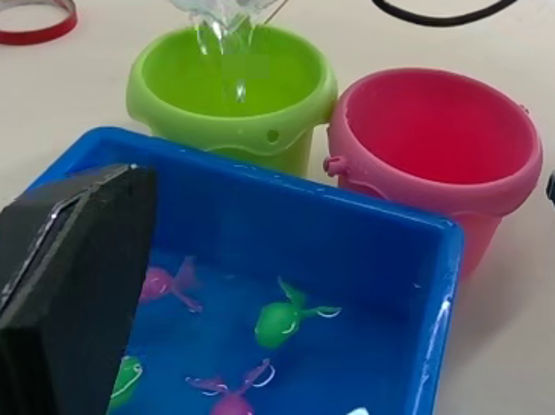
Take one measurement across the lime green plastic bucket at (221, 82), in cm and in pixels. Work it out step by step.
Real span ≈ 10.3 cm
Edges: (137, 60), (329, 112)
Apparent span = √((329 - 137)² + (112 - 60)²) = 199 px
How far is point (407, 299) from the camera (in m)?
0.27
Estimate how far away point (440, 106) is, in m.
0.33
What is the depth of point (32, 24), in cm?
51.0
